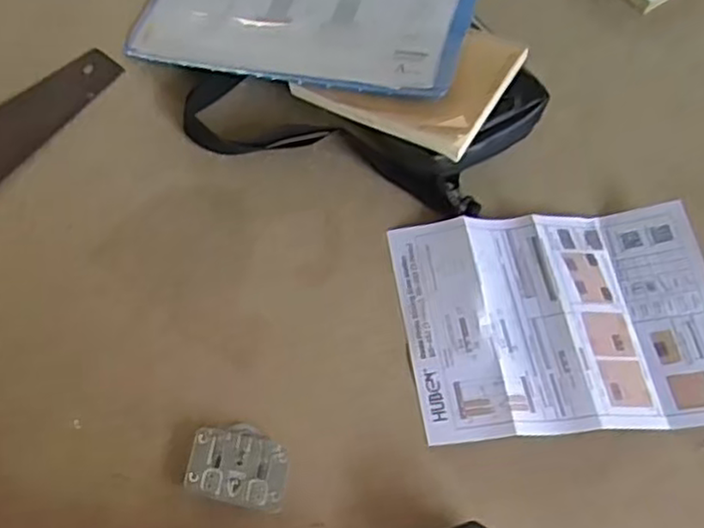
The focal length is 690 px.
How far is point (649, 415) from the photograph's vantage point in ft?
2.133

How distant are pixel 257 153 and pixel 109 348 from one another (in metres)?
0.250

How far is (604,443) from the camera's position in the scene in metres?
0.623

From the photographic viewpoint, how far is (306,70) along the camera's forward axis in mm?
722

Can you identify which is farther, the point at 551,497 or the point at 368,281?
the point at 368,281

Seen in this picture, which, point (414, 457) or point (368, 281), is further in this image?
point (368, 281)

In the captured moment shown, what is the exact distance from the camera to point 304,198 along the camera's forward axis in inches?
27.31

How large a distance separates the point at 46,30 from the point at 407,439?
0.569 m

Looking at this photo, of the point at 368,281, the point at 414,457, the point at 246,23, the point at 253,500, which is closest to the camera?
the point at 253,500

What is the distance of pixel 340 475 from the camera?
57.5cm

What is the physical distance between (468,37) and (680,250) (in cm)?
28.3

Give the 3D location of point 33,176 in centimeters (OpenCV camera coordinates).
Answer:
(-32.0, -8.8, 65.0)

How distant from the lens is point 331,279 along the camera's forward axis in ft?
2.161

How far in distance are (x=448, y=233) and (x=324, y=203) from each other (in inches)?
4.77

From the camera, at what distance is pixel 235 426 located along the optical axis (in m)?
0.575

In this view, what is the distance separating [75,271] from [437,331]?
0.341 metres

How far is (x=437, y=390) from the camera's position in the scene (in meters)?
0.627

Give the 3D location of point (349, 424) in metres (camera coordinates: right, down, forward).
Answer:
(-0.005, 0.138, 0.599)

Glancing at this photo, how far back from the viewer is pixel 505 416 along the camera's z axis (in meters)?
0.614

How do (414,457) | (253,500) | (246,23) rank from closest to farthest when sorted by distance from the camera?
(253,500)
(414,457)
(246,23)

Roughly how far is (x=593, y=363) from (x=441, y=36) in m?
0.339

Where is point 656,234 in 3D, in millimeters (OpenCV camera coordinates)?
(281, -27, 728)

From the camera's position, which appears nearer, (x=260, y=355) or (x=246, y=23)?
(x=260, y=355)
